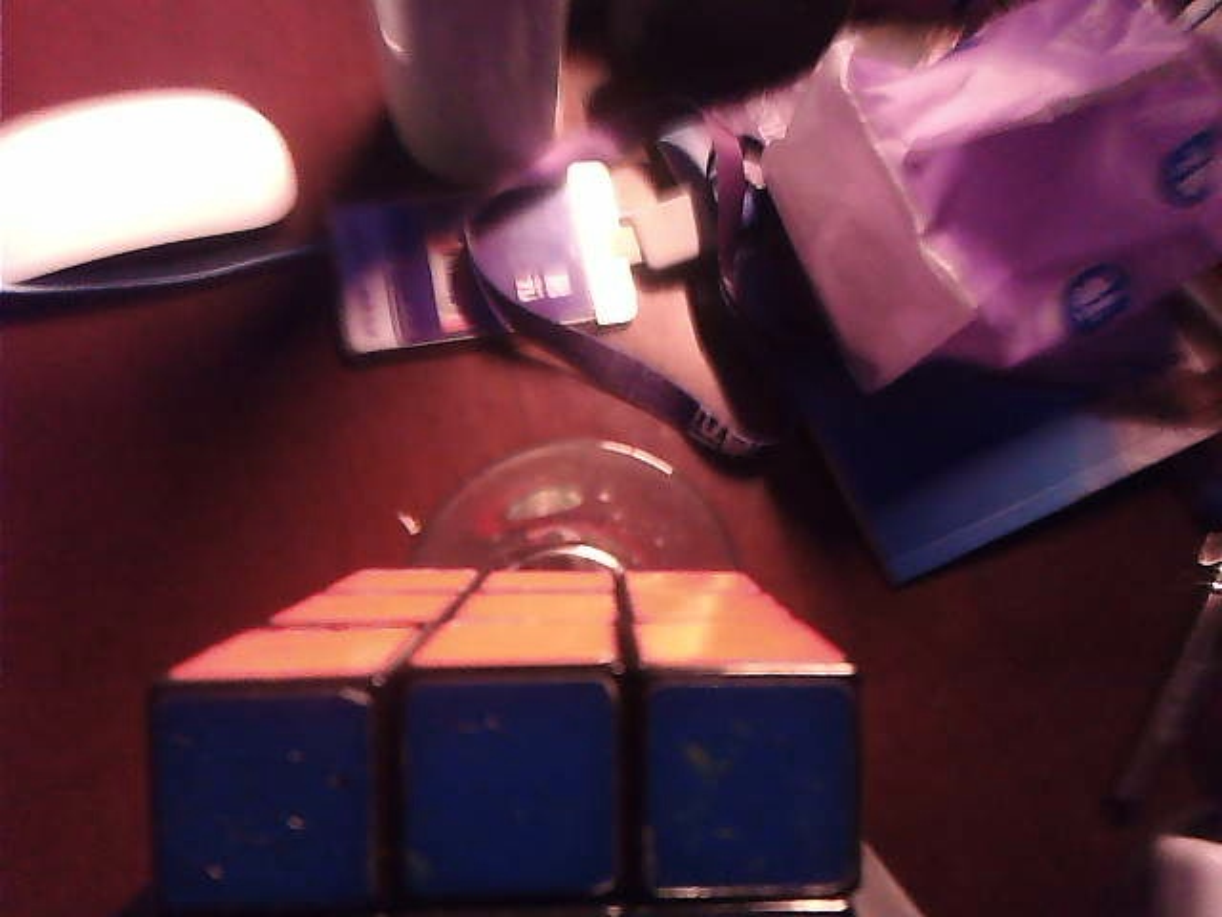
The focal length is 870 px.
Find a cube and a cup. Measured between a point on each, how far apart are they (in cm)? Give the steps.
Cube: at (270, 744), depth ≈ 7.0 cm
Cup: at (468, 65), depth ≈ 27.5 cm
Offset in the image plane ≈ 14.7 cm
Depth offset = 27.5 − 7.0 = 20.5 cm
Straight-line distance = √(offset in the image plane² + depth offset²) = √(14.7² + 20.5²) = 25.2 cm
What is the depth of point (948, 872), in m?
0.275
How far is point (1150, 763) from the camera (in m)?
0.287
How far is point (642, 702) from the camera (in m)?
0.072
